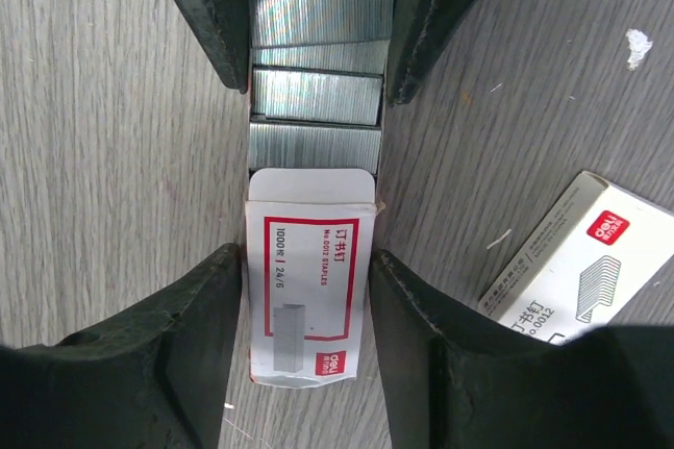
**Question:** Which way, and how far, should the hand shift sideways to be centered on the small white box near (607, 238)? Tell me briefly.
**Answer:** About 8.5 cm right.

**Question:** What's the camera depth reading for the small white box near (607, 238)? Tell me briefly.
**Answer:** 12.4 cm, roughly.

